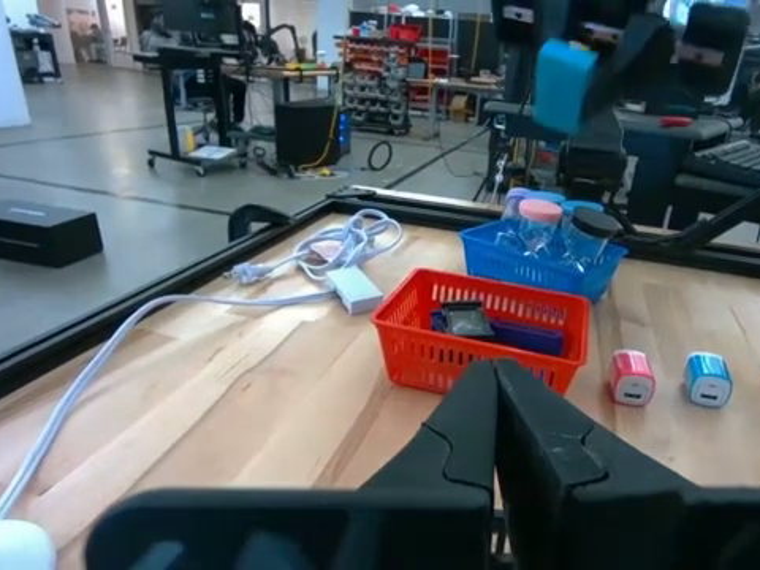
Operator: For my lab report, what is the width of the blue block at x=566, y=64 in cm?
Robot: 3
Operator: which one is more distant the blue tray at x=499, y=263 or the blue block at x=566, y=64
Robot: blue tray
